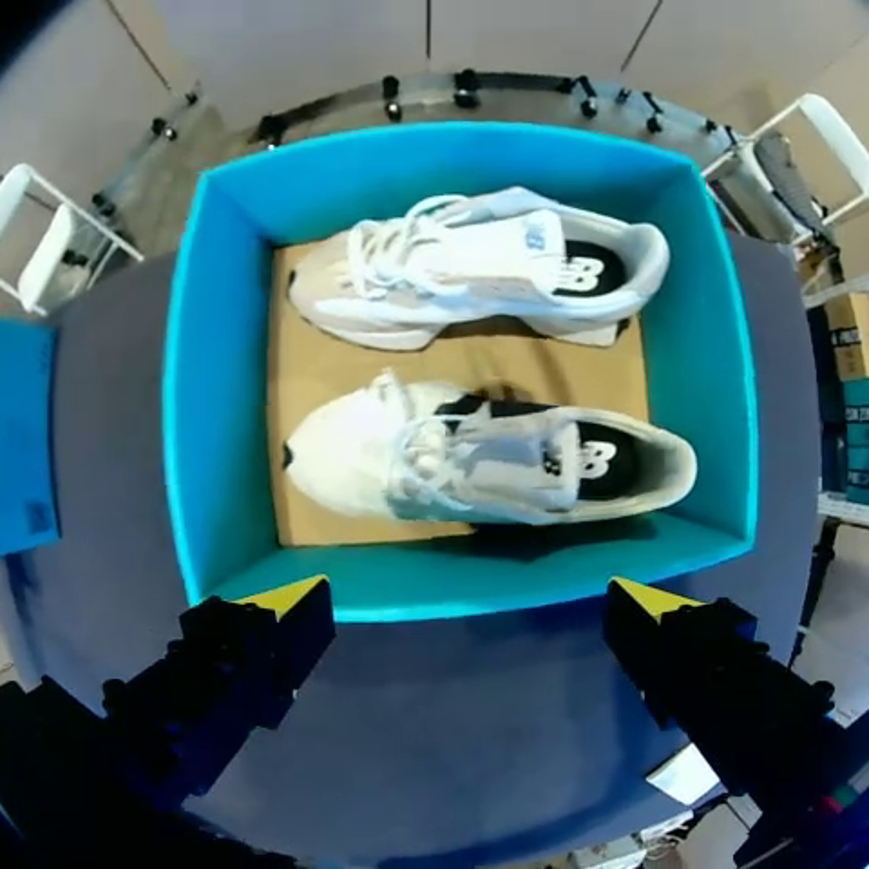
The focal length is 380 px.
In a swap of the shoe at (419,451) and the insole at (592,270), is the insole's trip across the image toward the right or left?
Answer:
left
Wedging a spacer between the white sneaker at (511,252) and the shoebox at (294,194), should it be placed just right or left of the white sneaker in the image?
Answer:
left
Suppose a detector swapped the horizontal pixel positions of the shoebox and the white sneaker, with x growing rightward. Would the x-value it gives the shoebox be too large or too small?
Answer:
too large
